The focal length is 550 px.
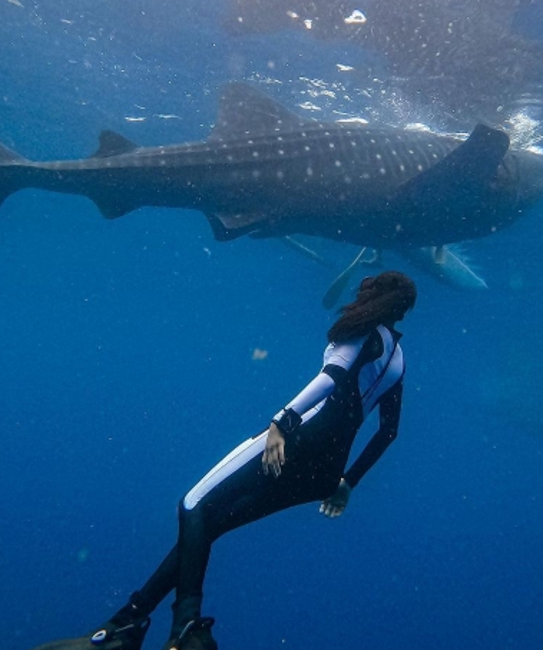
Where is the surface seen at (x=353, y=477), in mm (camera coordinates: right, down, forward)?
(681, 1264, 4737)

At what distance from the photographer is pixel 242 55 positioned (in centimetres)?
1321

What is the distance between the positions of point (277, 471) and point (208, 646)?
1104 mm

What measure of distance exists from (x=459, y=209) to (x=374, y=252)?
5.09 m

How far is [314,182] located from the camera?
757 centimetres

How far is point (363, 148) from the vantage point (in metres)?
7.79

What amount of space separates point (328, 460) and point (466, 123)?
42.9 ft

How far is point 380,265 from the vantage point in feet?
45.4

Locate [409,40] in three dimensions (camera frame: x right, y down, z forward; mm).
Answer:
(2801, -5797, 10863)

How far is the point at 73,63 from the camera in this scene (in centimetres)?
1600

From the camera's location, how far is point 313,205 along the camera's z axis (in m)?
7.74

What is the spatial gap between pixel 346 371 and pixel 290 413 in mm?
511

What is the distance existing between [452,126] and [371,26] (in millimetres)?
5217

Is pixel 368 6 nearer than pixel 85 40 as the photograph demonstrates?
Yes

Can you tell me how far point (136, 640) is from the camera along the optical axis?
4.06 m

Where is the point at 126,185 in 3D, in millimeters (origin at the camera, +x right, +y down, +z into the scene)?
(-1769, -1714, 6613)

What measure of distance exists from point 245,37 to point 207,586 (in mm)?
17595

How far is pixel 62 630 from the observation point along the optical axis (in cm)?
1440

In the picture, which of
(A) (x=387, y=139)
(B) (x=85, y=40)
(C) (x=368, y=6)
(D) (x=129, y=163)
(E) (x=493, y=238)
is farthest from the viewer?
(E) (x=493, y=238)

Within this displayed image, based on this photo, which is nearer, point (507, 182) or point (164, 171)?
point (164, 171)

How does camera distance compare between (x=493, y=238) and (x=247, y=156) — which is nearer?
(x=247, y=156)

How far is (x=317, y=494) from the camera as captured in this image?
4427mm

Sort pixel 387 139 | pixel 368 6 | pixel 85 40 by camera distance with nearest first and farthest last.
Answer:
pixel 387 139 → pixel 368 6 → pixel 85 40
